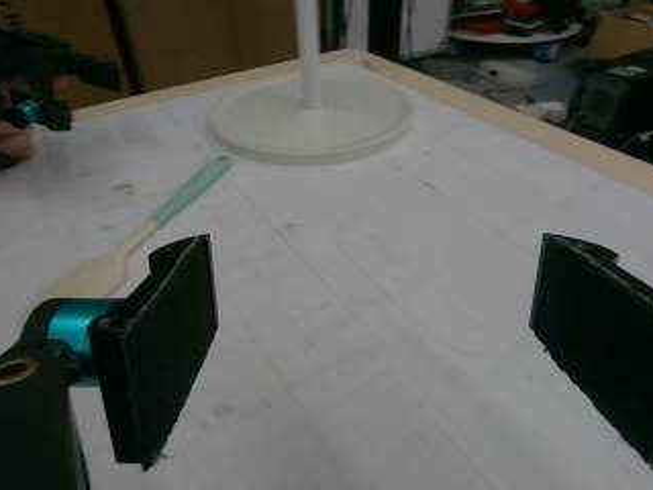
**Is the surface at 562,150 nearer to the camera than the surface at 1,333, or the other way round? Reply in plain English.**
I'd say the surface at 1,333.

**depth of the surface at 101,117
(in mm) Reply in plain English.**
493 mm or so.

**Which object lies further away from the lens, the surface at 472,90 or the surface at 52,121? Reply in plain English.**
The surface at 472,90 sits farther back.

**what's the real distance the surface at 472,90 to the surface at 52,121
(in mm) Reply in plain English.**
That's roughly 2204 mm.

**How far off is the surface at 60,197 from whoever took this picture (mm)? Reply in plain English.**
About 363 mm from the camera.

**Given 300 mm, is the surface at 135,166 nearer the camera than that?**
No

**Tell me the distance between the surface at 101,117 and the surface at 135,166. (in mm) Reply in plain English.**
My estimate is 140 mm.

